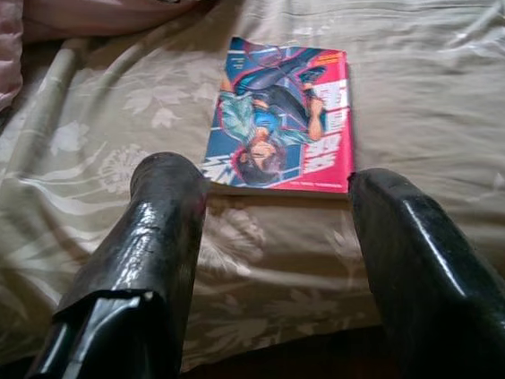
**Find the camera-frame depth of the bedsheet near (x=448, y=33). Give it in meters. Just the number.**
0.493

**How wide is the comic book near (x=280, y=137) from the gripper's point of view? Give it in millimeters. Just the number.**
150

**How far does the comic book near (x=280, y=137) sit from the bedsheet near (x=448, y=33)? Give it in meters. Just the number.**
0.299

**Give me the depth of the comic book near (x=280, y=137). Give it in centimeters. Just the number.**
38.8

